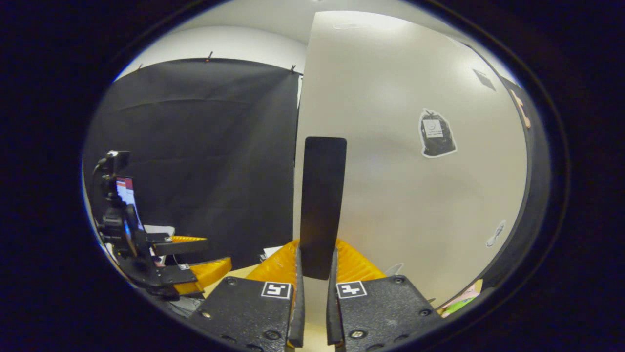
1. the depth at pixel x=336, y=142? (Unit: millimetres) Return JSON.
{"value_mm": 117}
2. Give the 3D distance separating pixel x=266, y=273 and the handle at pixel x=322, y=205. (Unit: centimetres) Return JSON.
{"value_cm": 7.5}
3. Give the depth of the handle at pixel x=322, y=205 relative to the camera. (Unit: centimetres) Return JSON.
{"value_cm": 12.5}
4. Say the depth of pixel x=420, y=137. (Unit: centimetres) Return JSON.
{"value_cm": 11.8}
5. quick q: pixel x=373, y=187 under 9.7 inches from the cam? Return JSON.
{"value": true}
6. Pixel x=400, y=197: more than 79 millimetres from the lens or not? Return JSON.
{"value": true}
